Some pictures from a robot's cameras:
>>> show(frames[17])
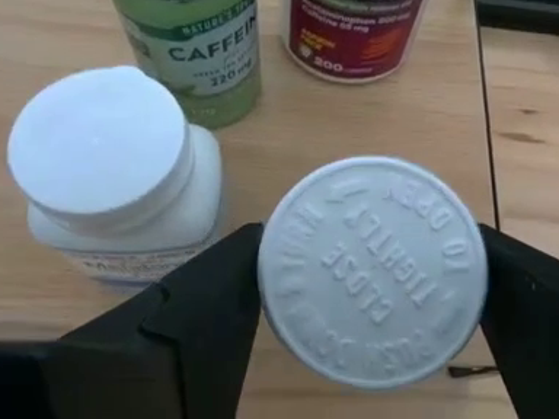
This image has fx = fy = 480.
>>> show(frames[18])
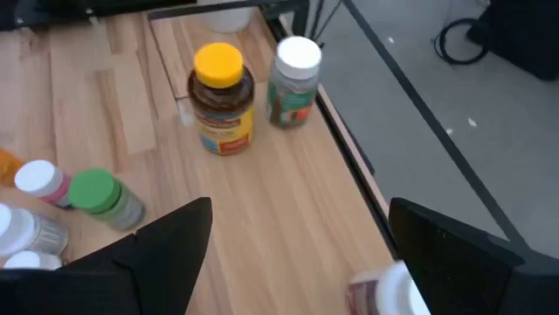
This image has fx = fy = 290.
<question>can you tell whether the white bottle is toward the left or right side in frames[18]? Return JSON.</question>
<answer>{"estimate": "left"}</answer>
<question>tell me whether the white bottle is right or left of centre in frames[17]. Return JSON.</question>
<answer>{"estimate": "right"}</answer>
